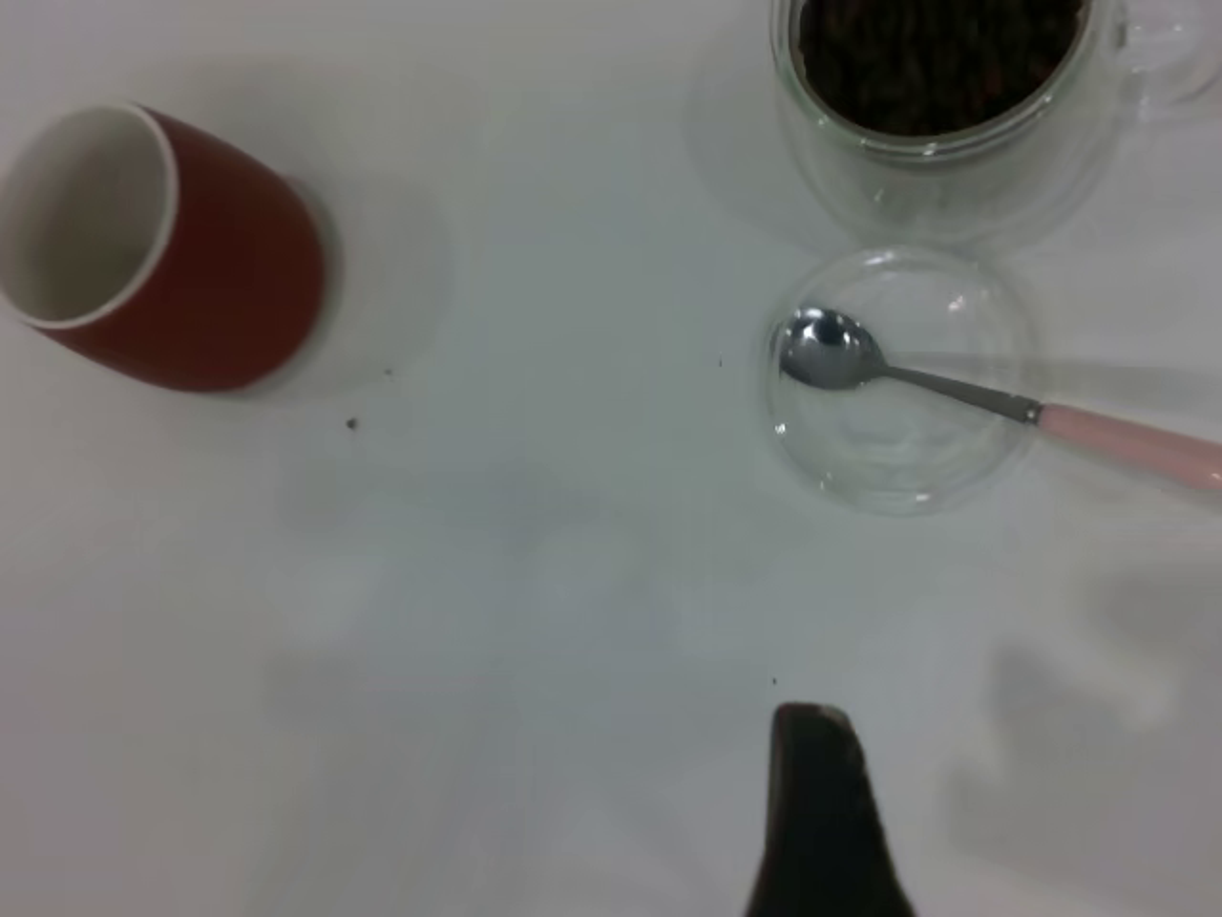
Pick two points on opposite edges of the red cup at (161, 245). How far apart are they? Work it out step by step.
Real size ≈ 9.0 cm
Edge pixels: (103, 363), (216, 137)
Size in the image = √((216 - 103)² + (363 - 137)²) = 253 px
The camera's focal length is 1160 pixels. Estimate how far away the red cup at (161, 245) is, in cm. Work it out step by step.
Distance from the camera = focal length · real size / size in the image = 1160 · 9.0 / 253 = 41.3 cm
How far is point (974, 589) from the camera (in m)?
0.366
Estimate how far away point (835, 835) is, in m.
0.097
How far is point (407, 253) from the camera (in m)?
0.453
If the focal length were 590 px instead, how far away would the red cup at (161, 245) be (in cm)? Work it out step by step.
Distance from the camera = focal length · real size / size in the image = 590 · 9.0 / 253 = 21.0 cm
